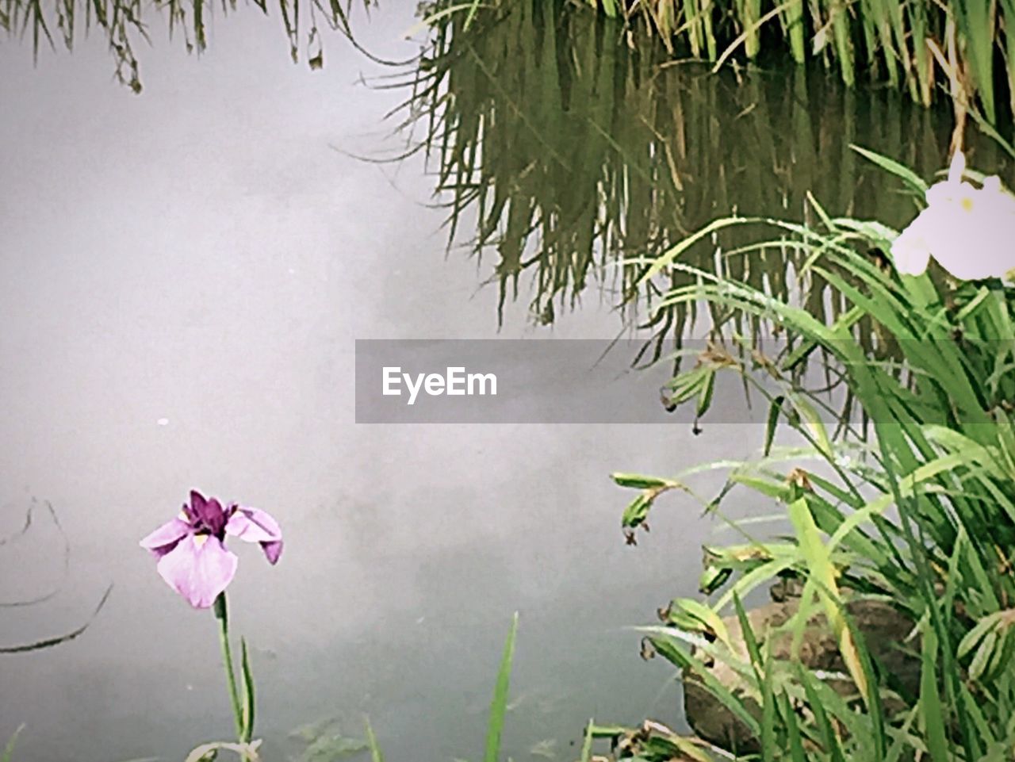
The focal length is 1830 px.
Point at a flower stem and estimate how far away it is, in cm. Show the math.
Pixel: (228, 661)
Endpoints: (218, 594), (241, 742)
Apparent size = sqrt((241 - 218)^2 + (742 - 594)^2) = 150 px
Physical size: about 14.2 cm
Depth = focal length * physical size / apparent size = 1830 * 14.2 / 150 = 173.2 cm
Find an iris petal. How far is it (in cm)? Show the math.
Pixel: (198, 569)
Endpoints: (158, 572), (235, 566)
Apparent size = sqrt((235 - 158)^2 + (572 - 566)^2) = 77 px
Physical size: about 7.6 cm
Depth = focal length * physical size / apparent size = 1830 * 7.6 / 77 = 180.6 cm
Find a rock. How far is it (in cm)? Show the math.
Pixel: (811, 654)
Endpoints: (685, 707), (910, 622)
Apparent size = sqrt((910 - 685)^2 + (707 - 622)^2) = 241 px
Physical size: about 26.5 cm
Depth = focal length * physical size / apparent size = 1830 * 26.5 / 241 = 201.2 cm
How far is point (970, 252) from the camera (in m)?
1.900
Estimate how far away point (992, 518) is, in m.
1.937
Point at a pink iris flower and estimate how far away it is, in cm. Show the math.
Pixel: (207, 548)
Endpoints: (158, 568), (272, 518)
Apparent size = sqrt((272 - 158)^2 + (568 - 518)^2) = 124 px
Physical size: about 12.4 cm
Depth = focal length * physical size / apparent size = 1830 * 12.4 / 124 = 183.0 cm
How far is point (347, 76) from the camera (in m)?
2.650
